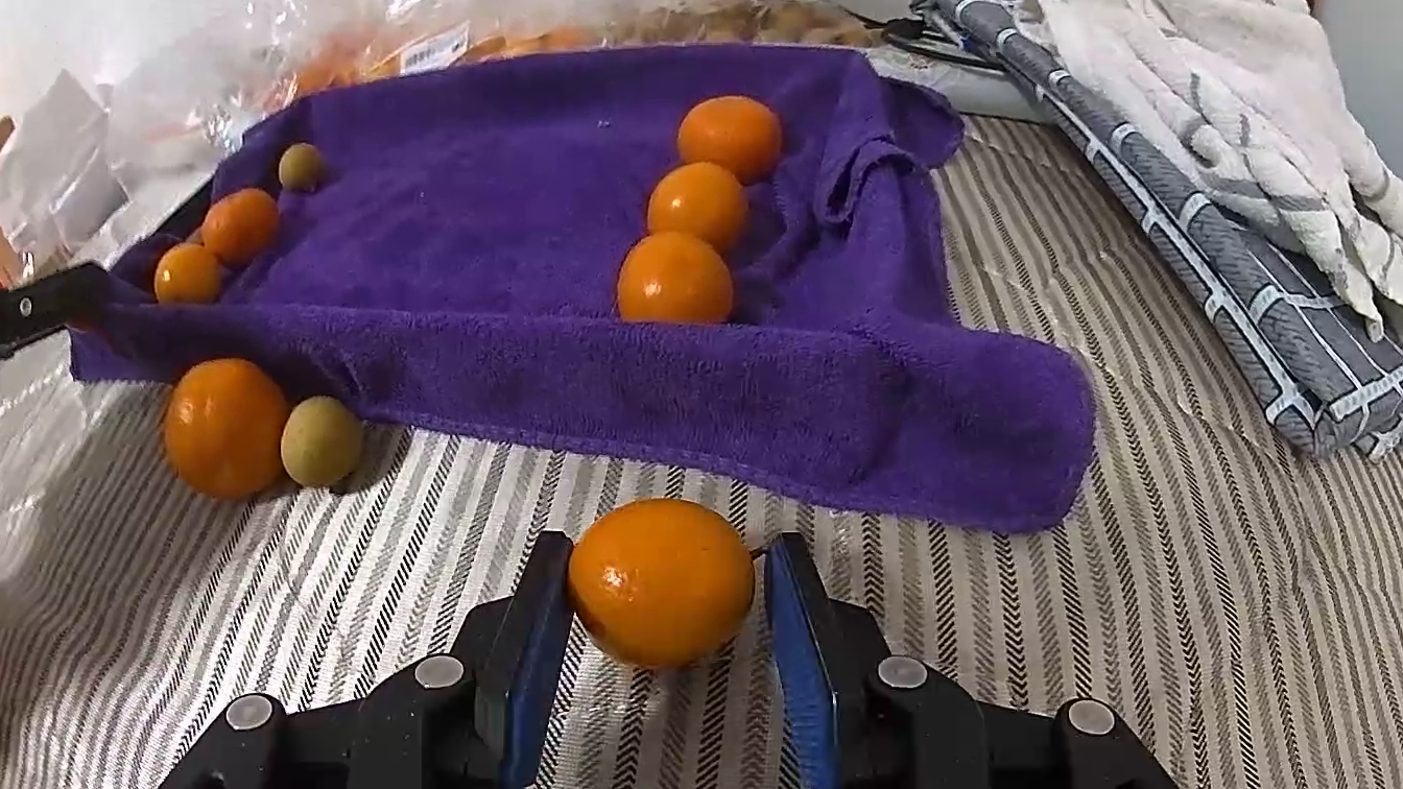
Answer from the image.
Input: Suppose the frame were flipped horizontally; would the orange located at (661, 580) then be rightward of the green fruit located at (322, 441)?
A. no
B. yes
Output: A
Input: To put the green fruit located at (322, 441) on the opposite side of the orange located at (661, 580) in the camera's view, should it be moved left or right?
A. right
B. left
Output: A
